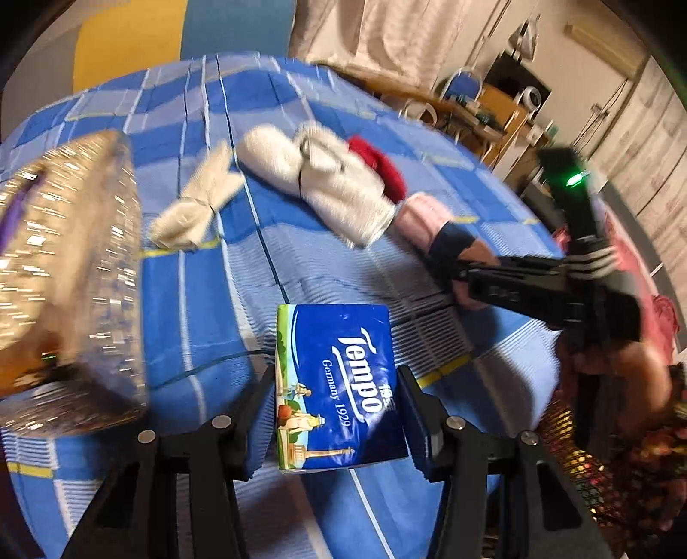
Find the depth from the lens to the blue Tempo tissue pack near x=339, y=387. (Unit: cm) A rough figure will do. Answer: 10 cm
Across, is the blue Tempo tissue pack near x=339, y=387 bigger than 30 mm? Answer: Yes
